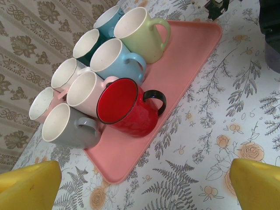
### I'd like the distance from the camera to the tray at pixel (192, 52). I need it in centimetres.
35.7 cm

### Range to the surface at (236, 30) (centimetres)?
32.7 cm

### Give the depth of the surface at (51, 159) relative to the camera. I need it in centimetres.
45.9 cm

